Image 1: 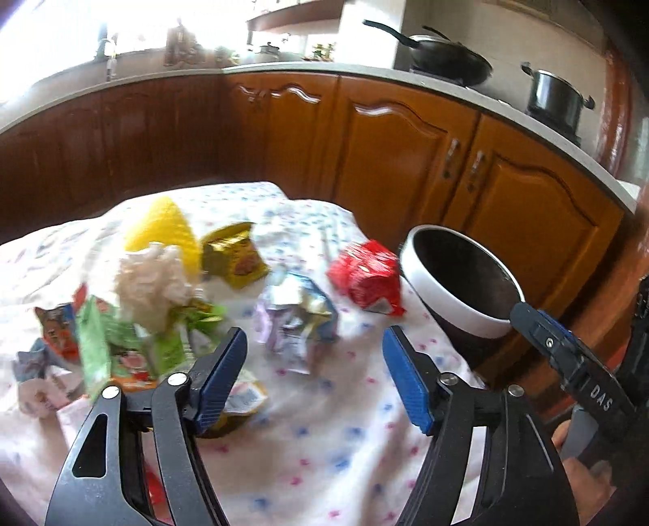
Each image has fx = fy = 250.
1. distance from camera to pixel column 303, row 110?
That's 80.4 centimetres.
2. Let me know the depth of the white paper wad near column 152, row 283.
16.0 centimetres, roughly.
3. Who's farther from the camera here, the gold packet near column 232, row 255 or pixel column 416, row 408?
The gold packet near column 232, row 255 is the farther one.
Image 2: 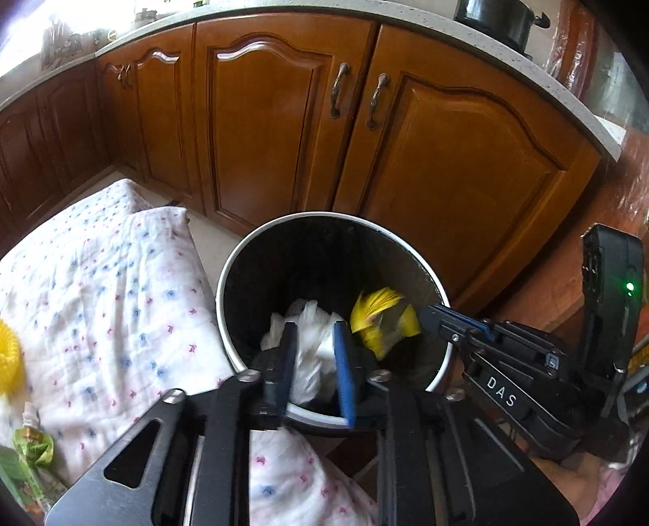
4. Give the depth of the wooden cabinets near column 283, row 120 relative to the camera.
It's about 46.7 centimetres away.
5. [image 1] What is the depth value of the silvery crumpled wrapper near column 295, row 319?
Depth: 17.4 centimetres.
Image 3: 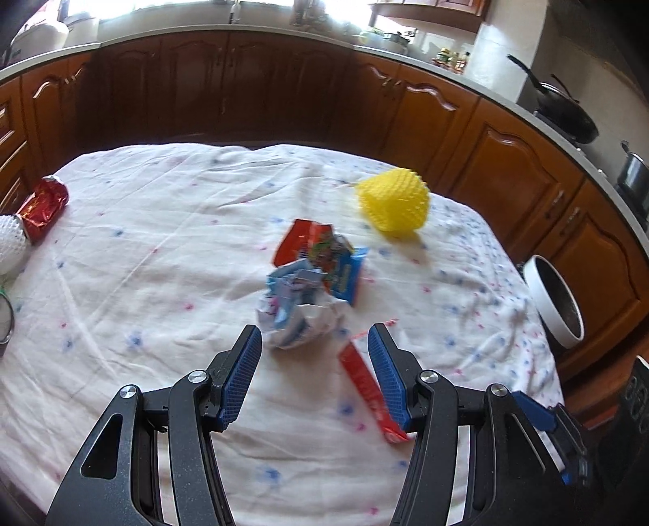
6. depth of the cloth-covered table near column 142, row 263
Estimated at 19.7 centimetres.
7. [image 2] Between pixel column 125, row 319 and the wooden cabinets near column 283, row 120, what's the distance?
Roughly 47.4 centimetres.
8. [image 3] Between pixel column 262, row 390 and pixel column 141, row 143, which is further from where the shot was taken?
Probably pixel column 141, row 143.
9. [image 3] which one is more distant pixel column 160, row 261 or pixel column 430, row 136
Pixel column 430, row 136 is the farther one.
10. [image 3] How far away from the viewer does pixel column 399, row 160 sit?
Looks like 103.7 centimetres.
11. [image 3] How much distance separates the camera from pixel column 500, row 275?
31.4 centimetres.
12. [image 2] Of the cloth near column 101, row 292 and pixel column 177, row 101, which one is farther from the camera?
Pixel column 177, row 101 is further away.
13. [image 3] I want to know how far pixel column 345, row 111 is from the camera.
About 129.5 centimetres.
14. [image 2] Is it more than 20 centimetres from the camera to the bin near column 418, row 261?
Yep.
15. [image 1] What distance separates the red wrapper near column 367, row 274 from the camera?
Maybe 21.5 centimetres.
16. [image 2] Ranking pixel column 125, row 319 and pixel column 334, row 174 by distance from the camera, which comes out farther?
It would be pixel column 334, row 174.
